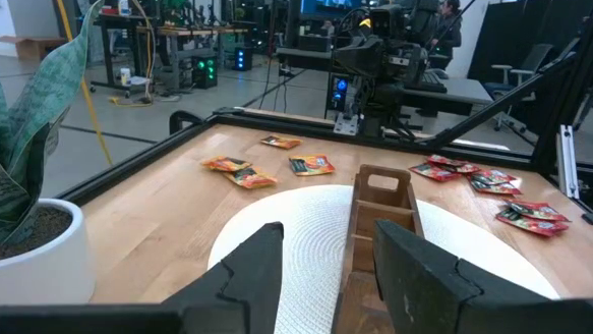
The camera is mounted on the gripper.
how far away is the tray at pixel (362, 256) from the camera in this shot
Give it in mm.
335
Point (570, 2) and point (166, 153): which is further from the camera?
point (570, 2)
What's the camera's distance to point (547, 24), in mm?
3069
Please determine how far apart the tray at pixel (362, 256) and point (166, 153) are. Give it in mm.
422
